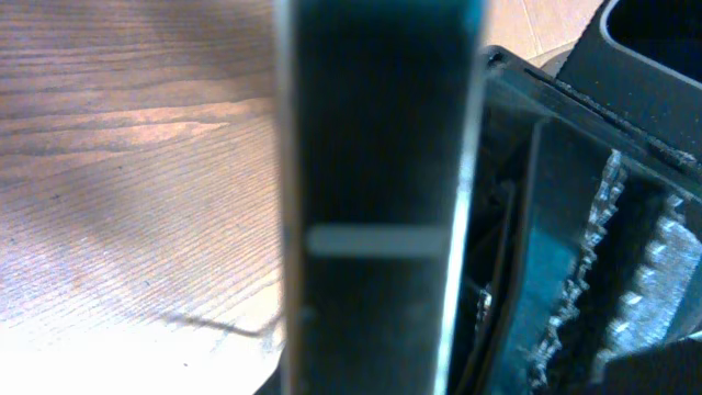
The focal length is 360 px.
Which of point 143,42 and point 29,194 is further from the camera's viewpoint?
point 143,42

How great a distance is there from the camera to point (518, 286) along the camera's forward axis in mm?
69

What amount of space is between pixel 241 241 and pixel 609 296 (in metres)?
0.339

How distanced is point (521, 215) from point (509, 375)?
0.032m

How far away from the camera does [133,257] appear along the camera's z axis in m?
0.291

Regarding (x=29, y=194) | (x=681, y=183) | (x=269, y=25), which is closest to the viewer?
(x=681, y=183)

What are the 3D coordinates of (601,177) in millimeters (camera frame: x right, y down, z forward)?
(55, -5, 79)

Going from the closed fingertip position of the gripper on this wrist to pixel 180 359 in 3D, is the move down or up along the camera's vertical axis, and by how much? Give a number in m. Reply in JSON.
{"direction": "down", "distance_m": 0.105}

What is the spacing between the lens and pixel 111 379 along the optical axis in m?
0.267

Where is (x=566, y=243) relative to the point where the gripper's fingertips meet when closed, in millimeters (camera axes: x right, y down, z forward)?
(44, -25, -24)

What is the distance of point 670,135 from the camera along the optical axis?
96 millimetres

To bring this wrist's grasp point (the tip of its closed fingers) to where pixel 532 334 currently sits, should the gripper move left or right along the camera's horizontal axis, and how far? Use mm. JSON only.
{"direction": "right", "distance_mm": 33}

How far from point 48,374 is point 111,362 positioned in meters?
0.036

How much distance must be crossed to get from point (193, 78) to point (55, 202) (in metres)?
0.168

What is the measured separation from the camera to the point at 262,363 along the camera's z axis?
14.09 inches

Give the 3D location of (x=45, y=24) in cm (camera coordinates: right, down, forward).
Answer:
(-24.1, -13.5, 27.5)

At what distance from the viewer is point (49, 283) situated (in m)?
0.251

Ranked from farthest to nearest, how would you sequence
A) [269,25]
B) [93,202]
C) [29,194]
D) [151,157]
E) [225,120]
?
[269,25] > [225,120] > [151,157] > [93,202] > [29,194]

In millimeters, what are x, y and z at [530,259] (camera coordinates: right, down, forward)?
(35, 12, 71)

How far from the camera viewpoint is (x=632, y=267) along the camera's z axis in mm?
72

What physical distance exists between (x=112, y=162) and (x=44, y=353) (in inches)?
5.72

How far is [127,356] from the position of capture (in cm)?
27.7

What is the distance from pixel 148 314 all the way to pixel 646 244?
1.081 ft

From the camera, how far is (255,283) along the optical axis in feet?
1.207

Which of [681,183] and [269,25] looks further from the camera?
[269,25]

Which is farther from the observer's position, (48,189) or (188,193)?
(188,193)

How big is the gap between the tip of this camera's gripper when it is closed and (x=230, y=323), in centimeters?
28.6
